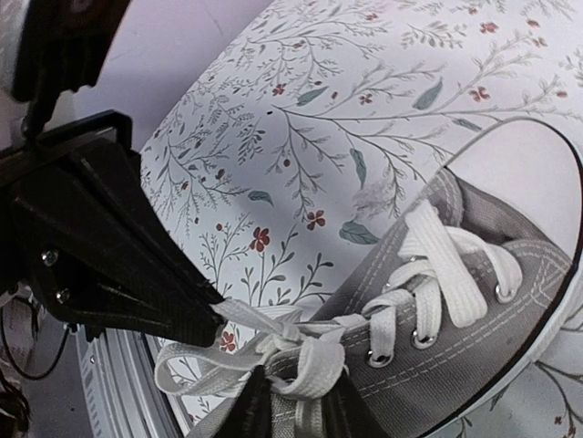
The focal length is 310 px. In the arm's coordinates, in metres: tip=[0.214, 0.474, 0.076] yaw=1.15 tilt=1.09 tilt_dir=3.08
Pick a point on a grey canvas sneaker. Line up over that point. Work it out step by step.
Grey canvas sneaker: pixel (465, 292)
Spot straight below the gripper: (296, 376)
Error right in the image ≈ 0.056 m
Error up in the image ≈ 0.019 m
Image right, in the arm's axes = (cos(yaw), sin(yaw)) = (cos(1.15), sin(1.15)) = (0.408, 0.913)
Image up, in the arm's axes = (-sin(yaw), cos(yaw)) = (-0.913, 0.408)
Move = error right · image right + error up · image up = 0.056 · (0.408, 0.913) + 0.019 · (-0.913, 0.408) = (0.006, 0.059) m
New position = tip + move = (0.214, 0.474) + (0.006, 0.059) = (0.220, 0.533) m
Length of the move = √(0.006² + 0.059²) = 0.059 m
Lined up already (within 0.02 m)? 0.059 ≥ 0.02, so no
